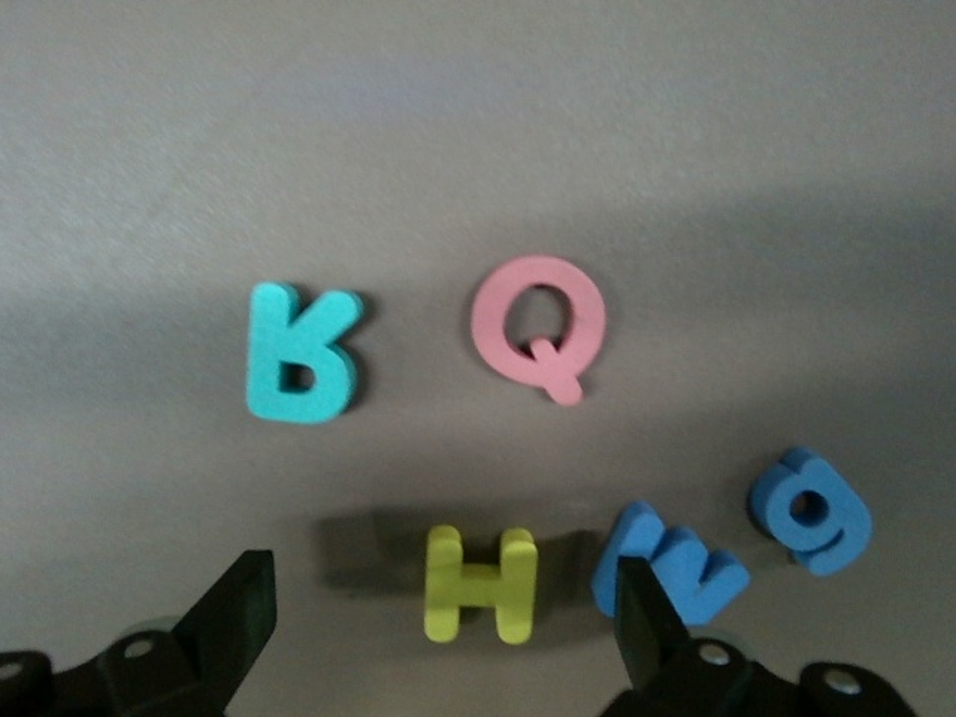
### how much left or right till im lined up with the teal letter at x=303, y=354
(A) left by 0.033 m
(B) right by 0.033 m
A

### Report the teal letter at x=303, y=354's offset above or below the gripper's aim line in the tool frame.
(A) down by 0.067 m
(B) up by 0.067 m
B

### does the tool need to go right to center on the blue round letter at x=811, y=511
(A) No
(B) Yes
B

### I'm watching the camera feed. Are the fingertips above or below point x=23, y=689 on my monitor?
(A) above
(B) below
A

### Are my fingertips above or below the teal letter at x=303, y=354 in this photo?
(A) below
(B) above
A

